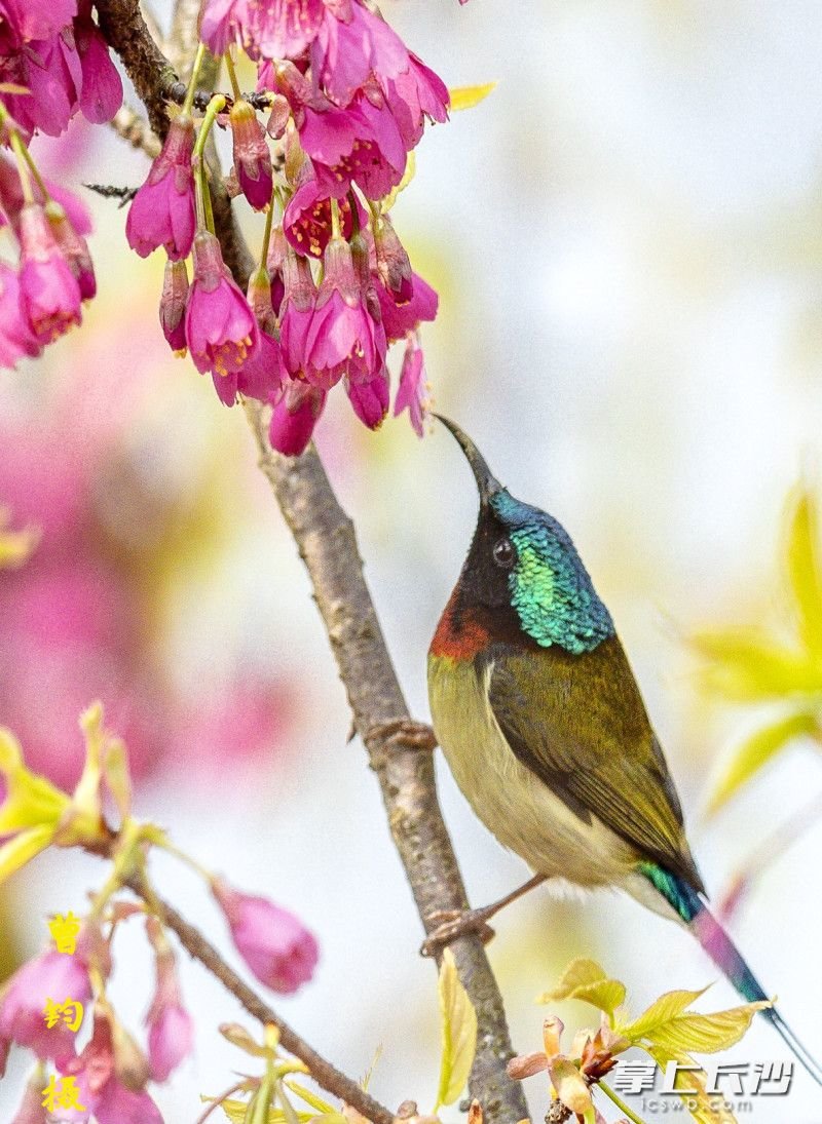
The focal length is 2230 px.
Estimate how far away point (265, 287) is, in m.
0.34
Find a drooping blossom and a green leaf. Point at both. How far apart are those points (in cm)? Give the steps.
Drooping blossom: pixel (166, 1012), depth ≈ 29.3 cm
Green leaf: pixel (454, 1033), depth ≈ 30.7 cm
Difference in the image plane ≈ 3.9 cm
Depth difference = 30.7 - 29.3 = 1.4 cm
Distance = sqrt(difference in the image plane^2 + depth difference^2) = sqrt(3.9^2 + 1.4^2) = 4.1 cm
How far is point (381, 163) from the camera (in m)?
0.31
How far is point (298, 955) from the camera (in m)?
0.29
